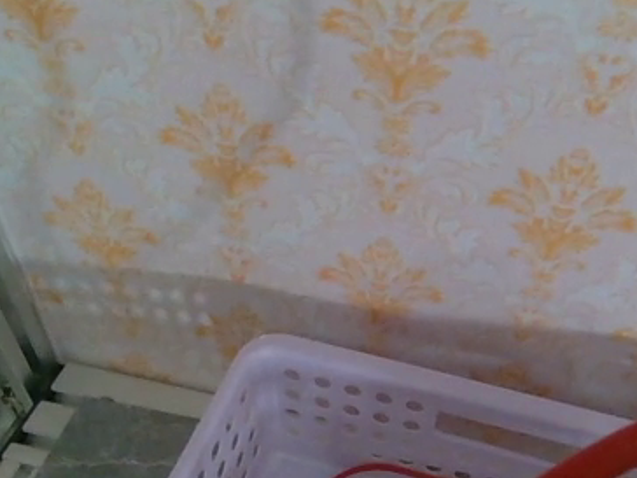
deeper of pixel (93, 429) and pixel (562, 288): Pixel (93, 429).
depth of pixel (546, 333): 0.32 m.
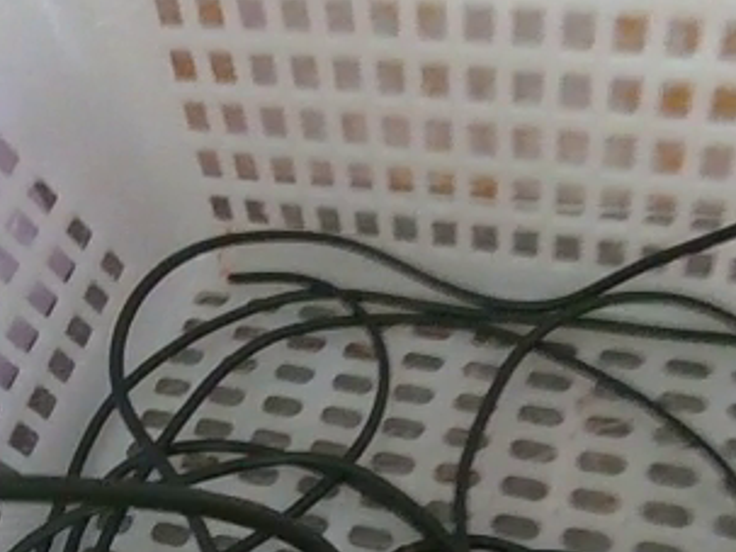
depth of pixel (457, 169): 0.23 m.
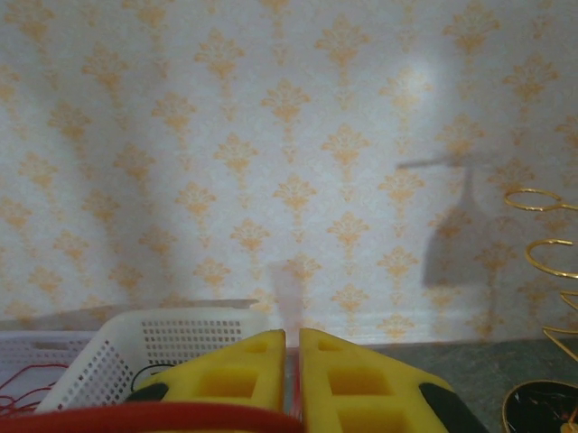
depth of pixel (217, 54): 0.41 m.
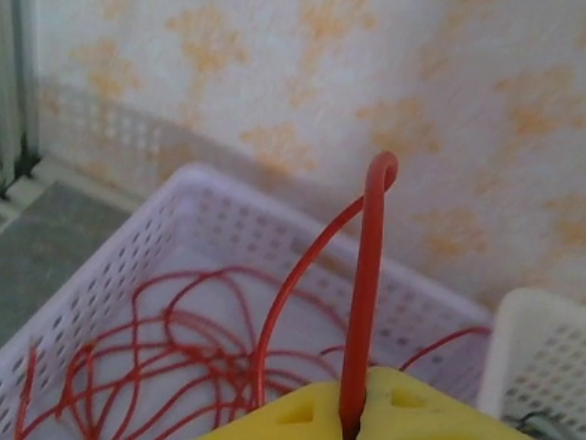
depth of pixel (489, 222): 0.41 m.
